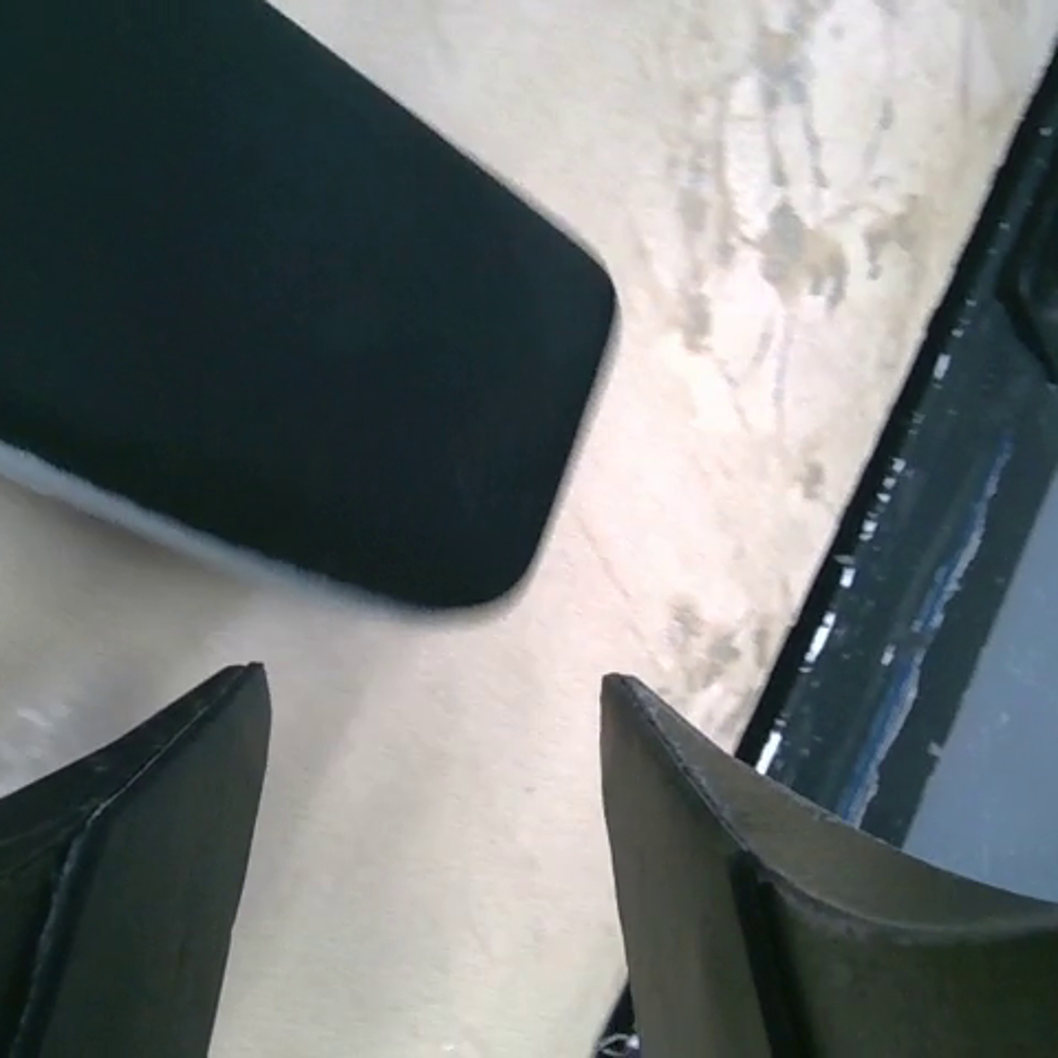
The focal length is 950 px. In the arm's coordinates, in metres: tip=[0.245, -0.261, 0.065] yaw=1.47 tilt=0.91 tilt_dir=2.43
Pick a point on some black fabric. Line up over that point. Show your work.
Black fabric: pixel (87, 219)
Where the gripper would land: (272, 620)
Error right in the picture ≈ -0.047 m
Error up in the picture ≈ 0.067 m
Picture right, in the arm's axes = (cos(yaw), sin(yaw)) = (cos(1.47), sin(1.47)) = (0.101, 0.995)
Picture up, in the arm's axes = (-sin(yaw), cos(yaw)) = (-0.995, 0.101)
Move = error right × picture right + error up × picture up = -0.047 × (0.101, 0.995) + 0.067 × (-0.995, 0.101) = (-0.071, -0.040) m
Target = tip + move = (0.245, -0.261) + (-0.071, -0.040) = (0.174, -0.301) m
Length of the move = √((-0.071)² + (-0.040)²) = 0.081 m
Lined up already (within 0.02 m)? 0.081 ≥ 0.02, so no
